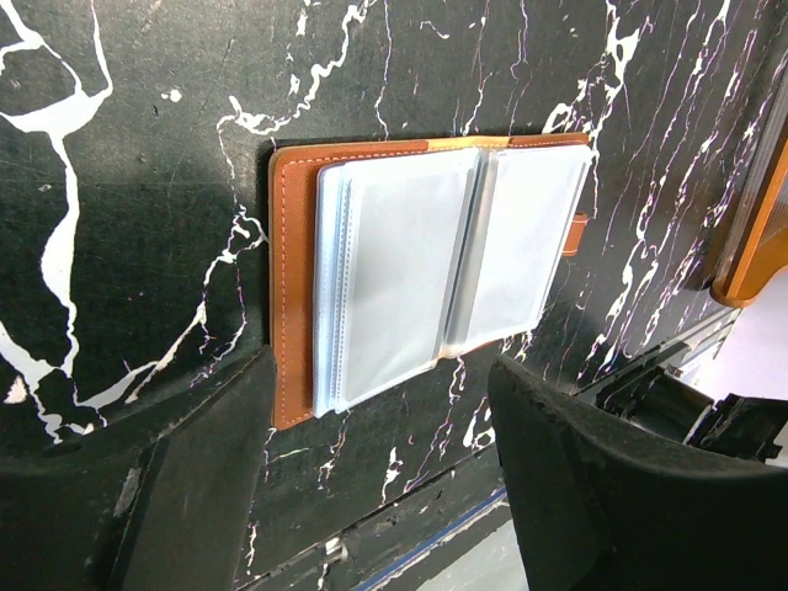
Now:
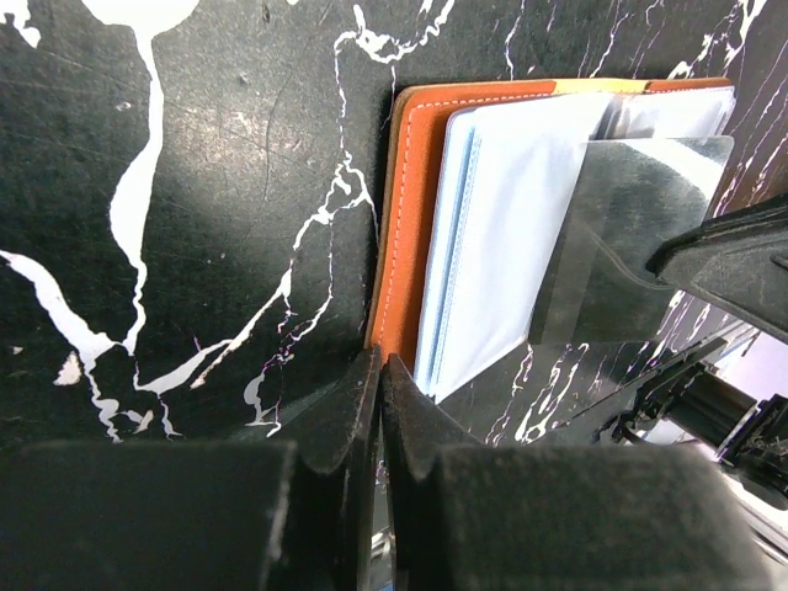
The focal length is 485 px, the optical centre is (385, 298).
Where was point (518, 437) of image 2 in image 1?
[467, 444]
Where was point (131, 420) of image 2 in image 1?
[73, 431]
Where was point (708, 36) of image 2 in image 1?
[582, 81]
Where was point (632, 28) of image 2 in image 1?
[499, 83]
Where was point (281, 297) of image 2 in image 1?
[198, 324]
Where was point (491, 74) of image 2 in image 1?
[366, 132]
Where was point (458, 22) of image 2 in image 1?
[326, 97]
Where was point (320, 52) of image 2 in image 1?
[205, 133]
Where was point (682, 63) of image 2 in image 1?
[561, 105]
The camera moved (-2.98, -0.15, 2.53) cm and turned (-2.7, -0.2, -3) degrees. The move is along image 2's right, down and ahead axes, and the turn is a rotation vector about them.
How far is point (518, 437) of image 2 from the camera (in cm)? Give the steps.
In image 1: (467, 444)
Lens distortion: small
With the camera's turn undone = (467, 444) rotated by (2.7, 0.2, 3) degrees = (461, 424)
Parallax in x = 461 - 518 = -57 px
Pixels from centre = 461 - 385 = 76 px
Depth = (focal length × move right - pixels from centre × move ahead) / parallax = (485 × (-2.98) - 76 × 2.53) / (-57) = (-1445.3 - 192.28) / (-57) = -1637.58 / (-57) = 28.7 cm
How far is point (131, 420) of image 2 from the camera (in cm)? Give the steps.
In image 1: (73, 431)
Lens distortion: small
With the camera's turn undone = (73, 431) rotated by (2.7, 0.2, 3) degrees = (73, 390)
Parallax in x = 73 - 131 = -58 px
Pixels from centre = 73 - 385 = -312 px
Depth = (focal length × move right - pixels from centre × move ahead) / parallax = (485 × (-2.98) - (-312) × 2.53) / (-58) = (-1445.3 - (-789.36)) / (-58) = -655.94 / (-58) = 11.3 cm
